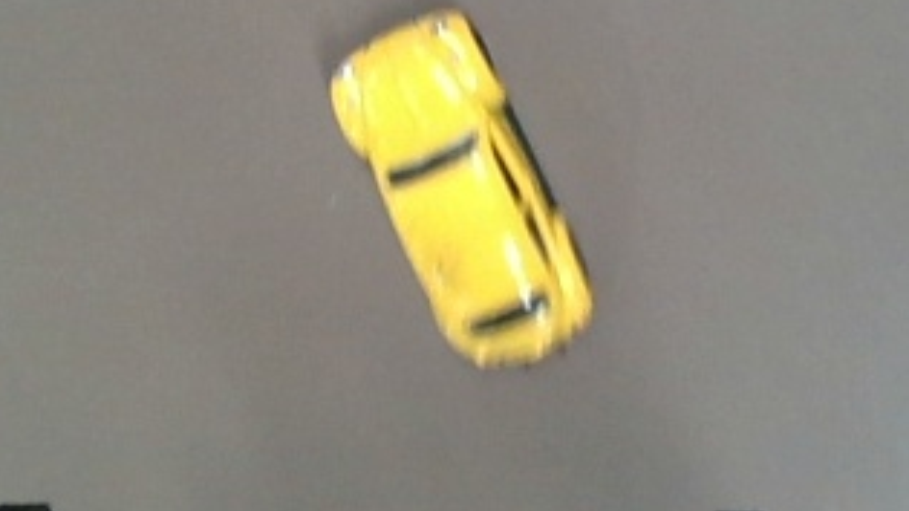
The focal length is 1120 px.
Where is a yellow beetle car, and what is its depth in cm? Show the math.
Position in the image: (416, 96)
Edges: (385, 32), (545, 356)
Apparent span = √((545 - 385)² + (356 - 32)²) = 361 px
True span ≈ 10.3 cm
Depth = focal length × true span / apparent span = 1120 × 10.3 / 361 = 32.0 cm
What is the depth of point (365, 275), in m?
0.346
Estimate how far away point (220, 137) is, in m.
0.345
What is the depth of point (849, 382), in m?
0.333
